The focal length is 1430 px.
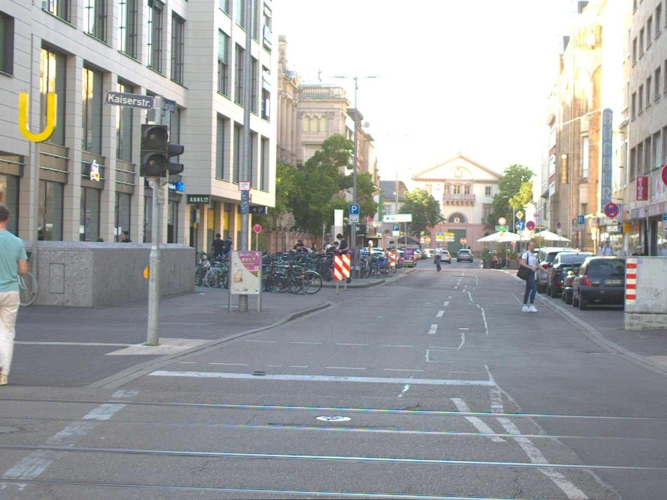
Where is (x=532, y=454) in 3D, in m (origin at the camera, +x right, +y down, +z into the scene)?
(1.59, 1.62, 11.39)

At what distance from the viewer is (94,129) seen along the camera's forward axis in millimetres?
52406

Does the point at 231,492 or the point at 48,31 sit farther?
the point at 48,31

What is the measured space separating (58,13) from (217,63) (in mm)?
24320

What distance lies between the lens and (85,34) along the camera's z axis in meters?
51.0

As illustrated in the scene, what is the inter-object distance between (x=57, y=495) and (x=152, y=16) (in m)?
54.5

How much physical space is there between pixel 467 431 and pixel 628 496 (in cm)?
344

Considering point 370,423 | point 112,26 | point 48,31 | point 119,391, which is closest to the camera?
point 370,423

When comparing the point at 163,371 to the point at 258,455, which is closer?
the point at 258,455

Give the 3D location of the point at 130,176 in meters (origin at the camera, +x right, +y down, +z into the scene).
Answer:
(-8.21, -2.97, 57.72)

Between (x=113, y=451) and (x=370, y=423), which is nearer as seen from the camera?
(x=113, y=451)

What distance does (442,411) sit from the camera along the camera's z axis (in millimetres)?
14056

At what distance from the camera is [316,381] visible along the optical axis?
16650 mm

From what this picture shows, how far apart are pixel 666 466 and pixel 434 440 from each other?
2.15 meters

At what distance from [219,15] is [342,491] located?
6388cm

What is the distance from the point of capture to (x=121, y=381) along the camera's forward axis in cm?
1596

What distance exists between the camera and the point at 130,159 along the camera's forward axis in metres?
57.7

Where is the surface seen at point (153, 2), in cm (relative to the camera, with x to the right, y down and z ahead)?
(-783, -1067, 6185)

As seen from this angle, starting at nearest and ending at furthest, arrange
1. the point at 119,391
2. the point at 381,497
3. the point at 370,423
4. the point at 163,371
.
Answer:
the point at 381,497 < the point at 370,423 < the point at 119,391 < the point at 163,371

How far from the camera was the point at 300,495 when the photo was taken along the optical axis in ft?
30.2

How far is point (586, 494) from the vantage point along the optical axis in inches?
374

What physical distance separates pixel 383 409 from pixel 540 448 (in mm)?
2437

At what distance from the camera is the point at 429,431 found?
12782 millimetres
